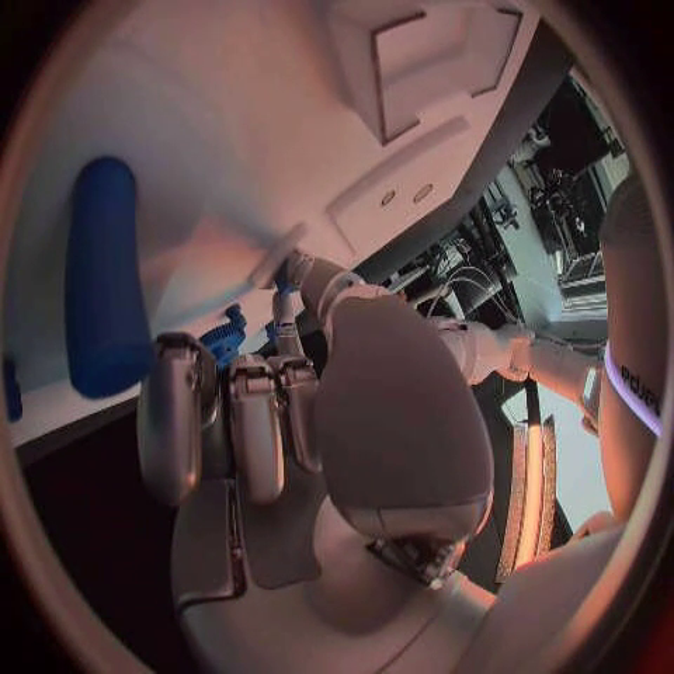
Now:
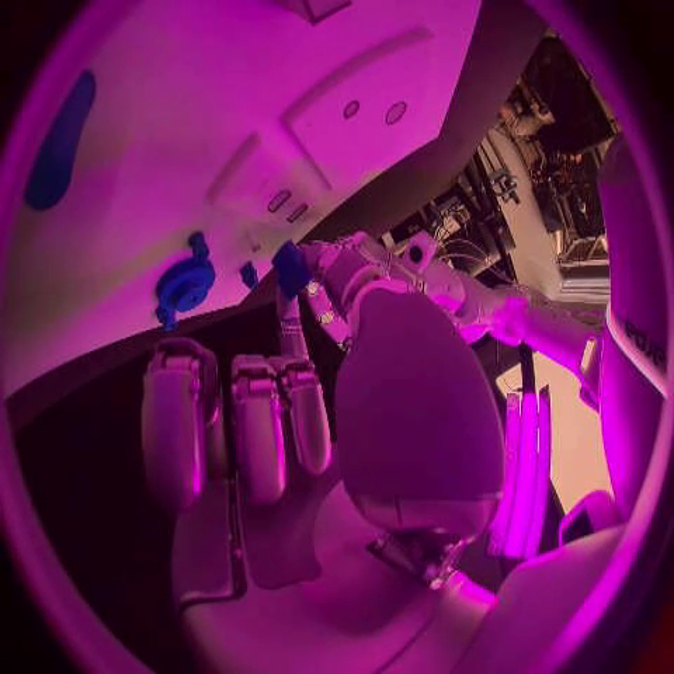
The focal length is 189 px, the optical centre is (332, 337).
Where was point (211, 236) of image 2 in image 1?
[246, 306]
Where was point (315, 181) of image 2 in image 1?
[344, 253]
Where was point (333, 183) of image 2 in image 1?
[358, 250]
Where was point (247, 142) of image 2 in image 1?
[294, 231]
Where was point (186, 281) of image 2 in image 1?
[220, 345]
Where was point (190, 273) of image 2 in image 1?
[225, 339]
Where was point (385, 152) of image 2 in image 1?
[406, 220]
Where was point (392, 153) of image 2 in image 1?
[411, 219]
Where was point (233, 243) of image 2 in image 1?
[264, 307]
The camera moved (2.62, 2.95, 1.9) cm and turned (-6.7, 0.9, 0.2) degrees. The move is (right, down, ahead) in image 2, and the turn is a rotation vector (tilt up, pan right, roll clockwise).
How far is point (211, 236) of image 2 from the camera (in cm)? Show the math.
In image 1: (246, 306)
Lens distortion: too large to triangulate
Depth by eye ≈ 13.9 cm
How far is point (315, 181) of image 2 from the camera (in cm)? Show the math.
In image 1: (344, 253)
Lens distortion: too large to triangulate
Depth by eye ≈ 15.9 cm
